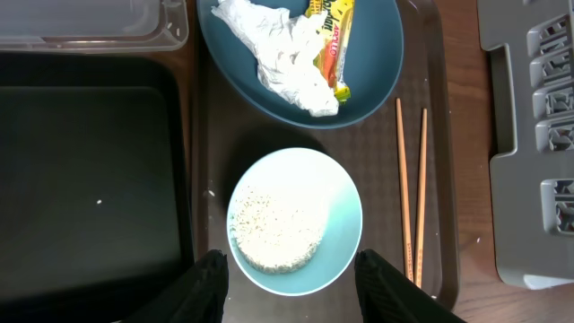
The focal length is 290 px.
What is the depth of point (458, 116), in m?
0.39
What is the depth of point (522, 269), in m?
0.35
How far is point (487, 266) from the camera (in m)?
0.38
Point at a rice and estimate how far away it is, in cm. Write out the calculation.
Position in the image: (278, 223)
Endpoints: (273, 272), (281, 191)
Size in pixels = sqrt((281 - 273)^2 + (272 - 191)^2) = 81 px
Real size ≈ 7.2 cm
Distance = focal length * real size / size in pixels = 290 * 7.2 / 81 = 25.8 cm
